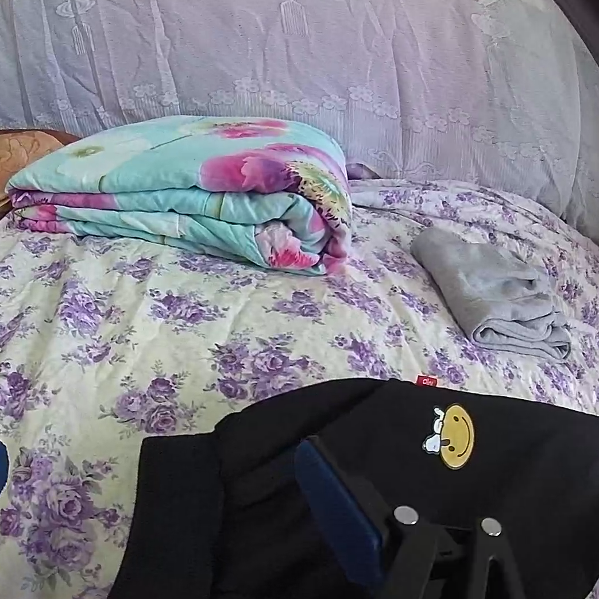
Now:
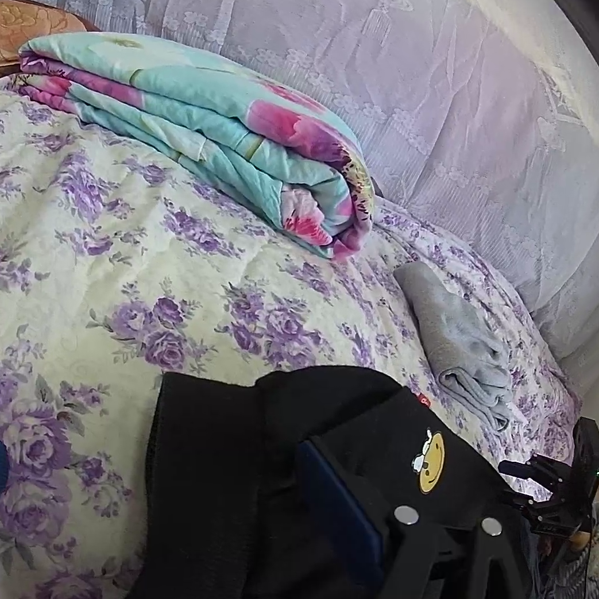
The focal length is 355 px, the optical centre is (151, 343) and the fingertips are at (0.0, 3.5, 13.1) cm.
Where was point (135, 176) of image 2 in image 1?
[124, 278]
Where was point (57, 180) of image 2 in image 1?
[57, 311]
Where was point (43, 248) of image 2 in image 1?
[54, 371]
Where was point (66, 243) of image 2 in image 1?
[71, 361]
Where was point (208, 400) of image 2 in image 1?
[176, 452]
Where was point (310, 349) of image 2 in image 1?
[297, 376]
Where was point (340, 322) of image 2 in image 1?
[333, 337]
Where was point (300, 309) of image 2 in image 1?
[285, 343]
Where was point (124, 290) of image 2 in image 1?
[123, 383]
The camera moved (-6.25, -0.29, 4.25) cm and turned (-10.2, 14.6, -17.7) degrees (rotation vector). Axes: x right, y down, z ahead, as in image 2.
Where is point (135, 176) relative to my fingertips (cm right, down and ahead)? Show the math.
In image 1: (124, 278)
Lens distortion: large, but it has little effect on this depth
Without the rotation = (124, 278) rotated by (10.2, -14.6, 17.7) degrees = (61, 185)
Parallax in x = 61 - 135 = -74 px
Pixels from centre = 61 - 151 = -90 px
Depth = (focal length * move right - pixels from centre * move ahead) / parallax = (355 * (-6.25) - (-90) * 4.25) / (-74) = (-2218.75 - (-382.5)) / (-74) = -1836.25 / (-74) = 24.8 cm
Right of the camera: about -1.2 cm
Down from the camera: about -12.6 cm
From the fingertips = (right, down, depth) - fingertips = (-1.2, -12.6, 24.8) - (0.0, 3.5, 13.1) = (-1.2, -16.1, 11.7) cm
Between the fingers? no
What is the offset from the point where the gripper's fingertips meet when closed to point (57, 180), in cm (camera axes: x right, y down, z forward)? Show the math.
In image 1: (57, 311)
Lens distortion: too large to triangulate
Depth: about 19.6 cm
Right of the camera: about -5.8 cm
Down from the camera: about -10.0 cm
From the fingertips = (right, down, depth) - fingertips = (-5.8, -10.0, 19.6) - (0.0, 3.5, 13.1) = (-5.8, -13.5, 6.5) cm
Between the fingers? no
